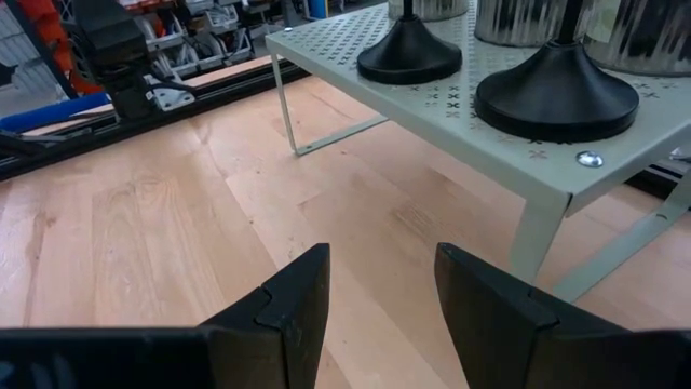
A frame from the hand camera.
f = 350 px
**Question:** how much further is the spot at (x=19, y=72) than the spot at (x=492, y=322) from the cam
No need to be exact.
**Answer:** about 198 cm

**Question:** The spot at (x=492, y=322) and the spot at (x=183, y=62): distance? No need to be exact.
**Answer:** about 223 cm

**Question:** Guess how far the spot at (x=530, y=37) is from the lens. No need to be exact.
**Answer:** about 23 cm

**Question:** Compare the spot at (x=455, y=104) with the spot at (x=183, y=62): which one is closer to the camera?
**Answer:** the spot at (x=455, y=104)

